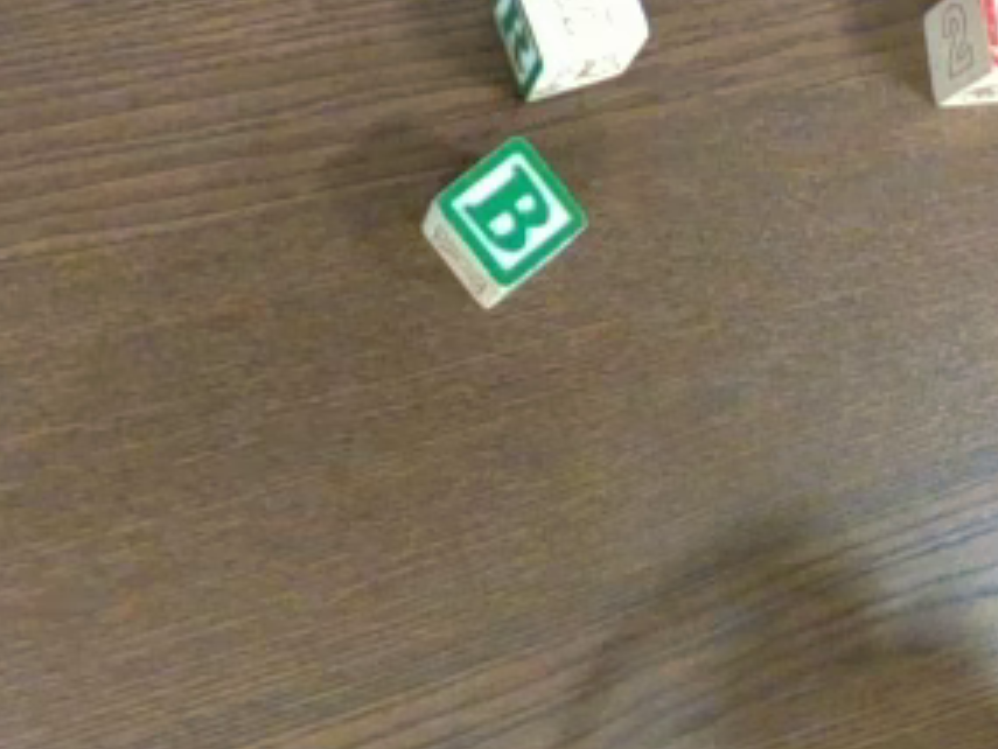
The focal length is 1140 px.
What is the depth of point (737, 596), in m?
0.323
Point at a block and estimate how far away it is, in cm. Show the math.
Position in the image: (502, 222)
Opposite edges: (448, 265), (554, 180)
Size in pixels = √((554 − 448)² + (265 − 180)²) = 136 px
Actual size ≈ 3.6 cm
Depth = focal length × actual size ÷ size in pixels = 1140 × 3.6 ÷ 136 = 30.2 cm
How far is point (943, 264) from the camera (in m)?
0.342
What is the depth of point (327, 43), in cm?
31.9
